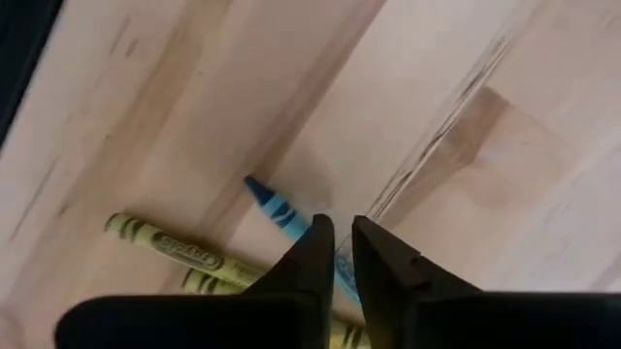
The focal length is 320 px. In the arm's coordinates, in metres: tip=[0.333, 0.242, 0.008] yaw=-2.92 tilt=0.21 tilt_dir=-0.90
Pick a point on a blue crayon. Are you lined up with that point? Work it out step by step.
Blue crayon: pixel (277, 206)
Going straight down, the gripper lands at: (346, 216)
Error right in the picture: about -0.027 m
Error up in the picture: about 0.005 m
Picture right, in the arm's axes = (cos(yaw), sin(yaw)) = (cos(-2.92), sin(-2.92)) = (-0.976, -0.220)
Picture up, in the arm's axes = (-sin(yaw), cos(yaw)) = (0.220, -0.976)
Move = error right * picture right + error up * picture up = -0.027 * (-0.976, -0.220) + 0.005 * (0.220, -0.976) = (0.027, 0.001) m
New position = tip + move = (0.333, 0.242) + (0.027, 0.001) = (0.360, 0.243) m
Length of the move = sqrt(0.027^2 + 0.001^2) = 0.027 m
Lined up (within 0.02 m)? 0.027 >= 0.02, so no
